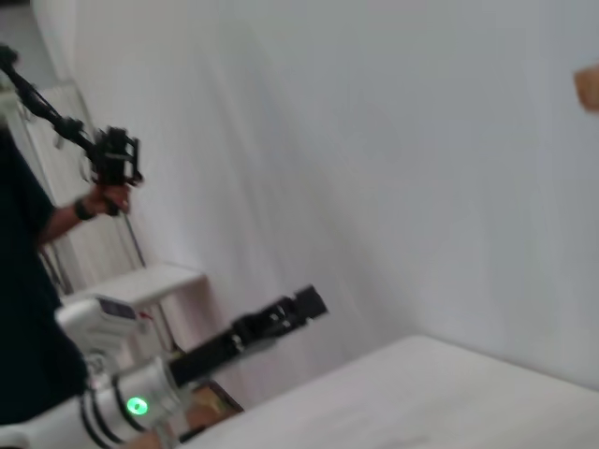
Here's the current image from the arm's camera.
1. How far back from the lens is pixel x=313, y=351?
1325 mm
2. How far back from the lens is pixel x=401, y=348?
898 mm
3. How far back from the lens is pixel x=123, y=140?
1209 mm
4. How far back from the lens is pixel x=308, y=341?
1327 mm
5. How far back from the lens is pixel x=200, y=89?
1379 mm
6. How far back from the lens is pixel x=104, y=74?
2159 mm
